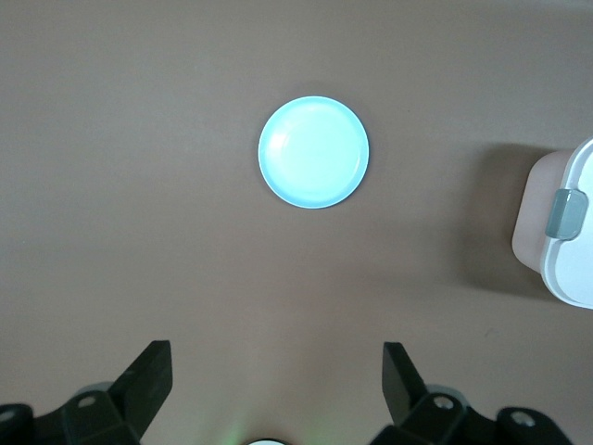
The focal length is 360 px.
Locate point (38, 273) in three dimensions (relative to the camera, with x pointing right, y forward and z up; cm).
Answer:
(-50.2, 68.4, -8.9)

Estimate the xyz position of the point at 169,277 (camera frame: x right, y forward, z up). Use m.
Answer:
(-0.244, 0.671, -0.096)

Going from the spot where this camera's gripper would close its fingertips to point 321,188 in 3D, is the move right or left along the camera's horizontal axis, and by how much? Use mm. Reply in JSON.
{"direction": "right", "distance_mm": 48}

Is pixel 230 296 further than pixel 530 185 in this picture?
Yes

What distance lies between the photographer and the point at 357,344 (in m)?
0.670

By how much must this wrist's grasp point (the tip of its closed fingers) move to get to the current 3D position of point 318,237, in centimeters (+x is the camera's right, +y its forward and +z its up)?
(4.4, 47.9, 4.2)

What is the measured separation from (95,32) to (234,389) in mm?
694

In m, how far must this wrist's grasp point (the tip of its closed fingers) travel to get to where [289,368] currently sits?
0.561

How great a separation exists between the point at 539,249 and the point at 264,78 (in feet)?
1.653

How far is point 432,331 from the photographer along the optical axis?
0.657 meters

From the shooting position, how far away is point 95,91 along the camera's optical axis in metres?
0.626

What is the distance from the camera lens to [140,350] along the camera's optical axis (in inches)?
27.46

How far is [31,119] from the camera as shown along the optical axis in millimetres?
641

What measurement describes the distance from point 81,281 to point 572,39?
0.951 metres

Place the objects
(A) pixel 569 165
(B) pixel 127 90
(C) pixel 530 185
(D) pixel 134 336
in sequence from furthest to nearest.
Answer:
1. (D) pixel 134 336
2. (B) pixel 127 90
3. (C) pixel 530 185
4. (A) pixel 569 165

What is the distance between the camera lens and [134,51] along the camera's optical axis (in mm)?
613

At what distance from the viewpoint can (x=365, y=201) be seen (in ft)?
2.062

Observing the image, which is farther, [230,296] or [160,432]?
[160,432]

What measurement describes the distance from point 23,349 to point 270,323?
0.500m

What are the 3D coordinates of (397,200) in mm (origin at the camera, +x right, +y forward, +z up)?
(170, 625, 45)

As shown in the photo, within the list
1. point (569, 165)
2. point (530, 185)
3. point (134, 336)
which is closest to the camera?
point (569, 165)

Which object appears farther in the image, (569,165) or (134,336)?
(134,336)

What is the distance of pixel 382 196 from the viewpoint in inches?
24.62

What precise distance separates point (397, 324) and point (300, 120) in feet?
1.322

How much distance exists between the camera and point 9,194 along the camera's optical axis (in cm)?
66.4

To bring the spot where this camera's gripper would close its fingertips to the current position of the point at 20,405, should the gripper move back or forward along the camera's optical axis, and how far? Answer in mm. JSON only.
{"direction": "back", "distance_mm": 64}

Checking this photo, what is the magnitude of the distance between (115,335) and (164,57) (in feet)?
1.722
